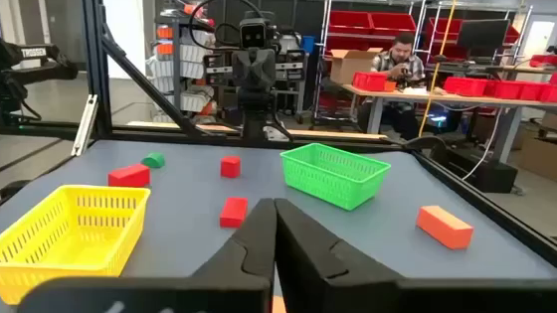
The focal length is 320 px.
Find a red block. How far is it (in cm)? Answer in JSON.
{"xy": [132, 177], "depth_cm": 50.3}
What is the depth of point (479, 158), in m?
2.806
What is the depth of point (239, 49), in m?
0.601
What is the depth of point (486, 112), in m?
3.303
